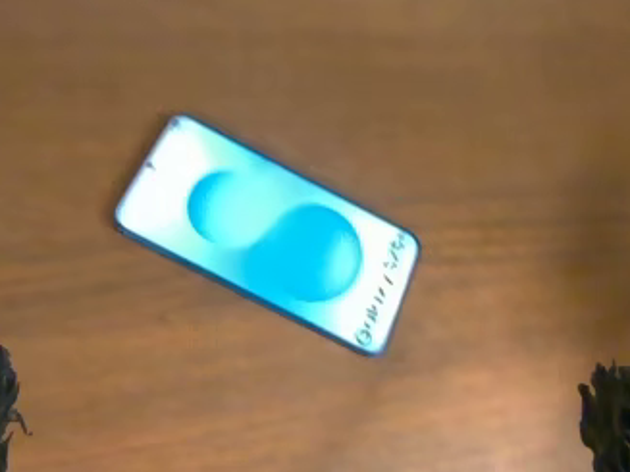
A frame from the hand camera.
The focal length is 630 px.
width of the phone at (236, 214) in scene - 7.3 centimetres
